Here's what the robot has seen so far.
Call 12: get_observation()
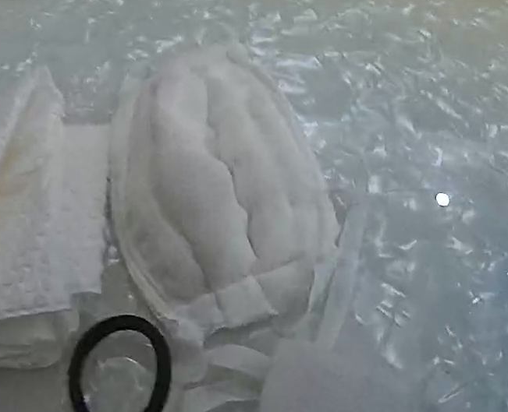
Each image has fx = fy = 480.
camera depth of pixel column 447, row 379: 17.3 cm
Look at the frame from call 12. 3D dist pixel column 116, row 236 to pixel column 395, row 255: 12.4 cm
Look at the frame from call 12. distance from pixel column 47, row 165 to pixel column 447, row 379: 18.5 cm
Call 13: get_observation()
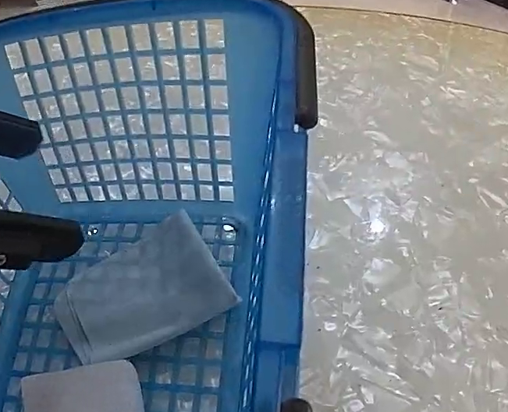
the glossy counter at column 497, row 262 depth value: 25.6 cm
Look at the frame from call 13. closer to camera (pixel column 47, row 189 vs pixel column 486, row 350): Pixel column 486, row 350
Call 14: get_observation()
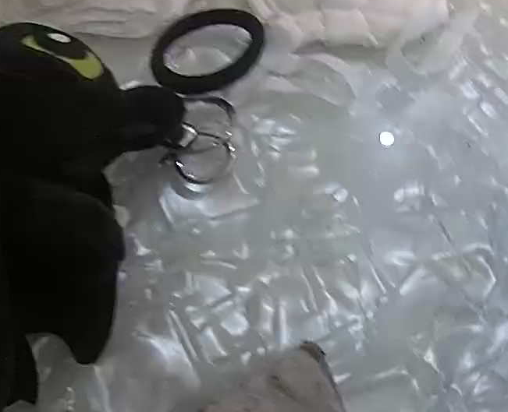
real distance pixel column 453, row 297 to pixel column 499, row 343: 2.0 cm
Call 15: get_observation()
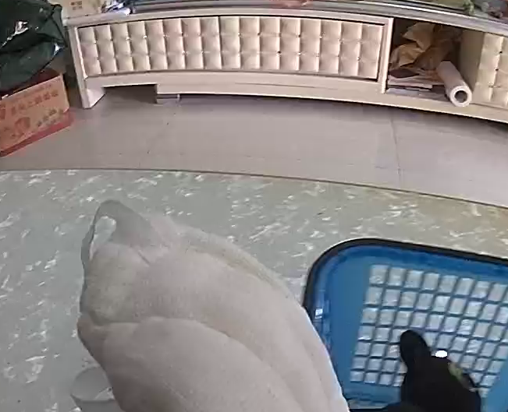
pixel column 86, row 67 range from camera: 172.0 cm
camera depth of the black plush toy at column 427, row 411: 24.5 cm
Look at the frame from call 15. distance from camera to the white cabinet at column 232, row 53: 161.6 cm
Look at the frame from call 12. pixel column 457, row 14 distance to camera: 32.3 cm
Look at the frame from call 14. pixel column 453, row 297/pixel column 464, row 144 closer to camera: Pixel column 453, row 297
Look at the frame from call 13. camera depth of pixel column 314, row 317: 23.6 cm
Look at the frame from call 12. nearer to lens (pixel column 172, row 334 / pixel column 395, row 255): Pixel column 172, row 334
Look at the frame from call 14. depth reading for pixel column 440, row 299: 13.5 cm
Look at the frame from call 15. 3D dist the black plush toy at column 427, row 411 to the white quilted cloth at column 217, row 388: 21.5 cm
